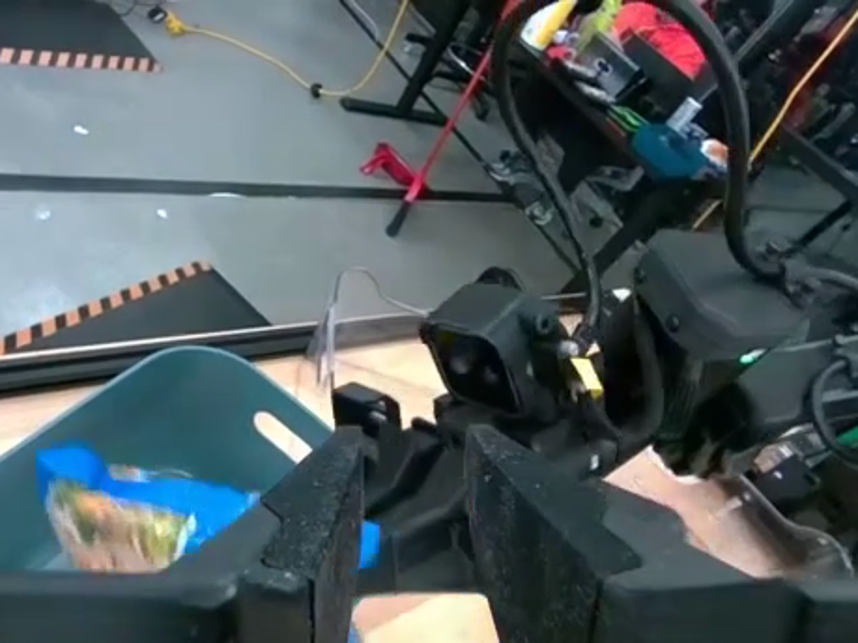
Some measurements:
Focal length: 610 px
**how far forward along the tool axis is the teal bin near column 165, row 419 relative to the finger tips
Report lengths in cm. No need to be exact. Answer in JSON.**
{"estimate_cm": 26}

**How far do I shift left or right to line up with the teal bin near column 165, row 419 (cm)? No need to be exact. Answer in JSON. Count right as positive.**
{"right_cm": -14}

